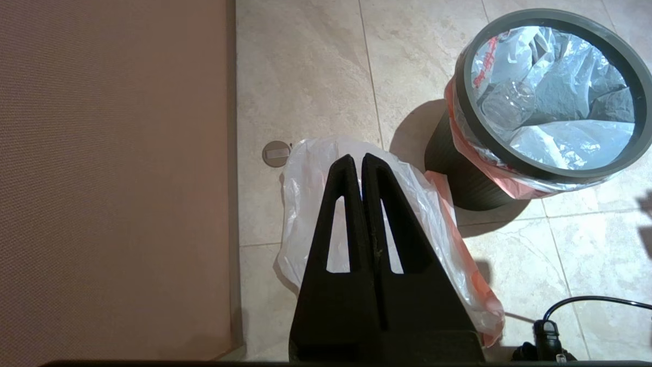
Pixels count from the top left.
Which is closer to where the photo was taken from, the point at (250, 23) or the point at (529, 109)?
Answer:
The point at (529, 109).
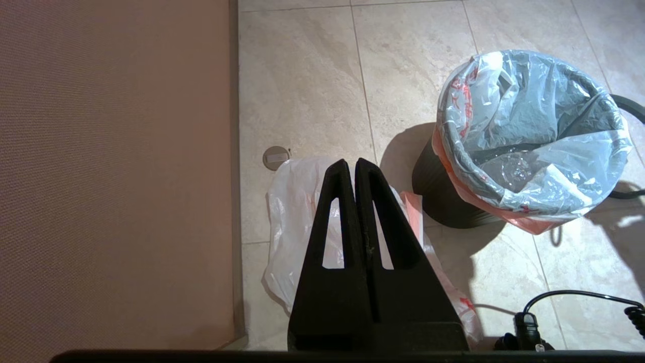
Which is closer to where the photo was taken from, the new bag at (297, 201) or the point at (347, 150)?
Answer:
The new bag at (297, 201).
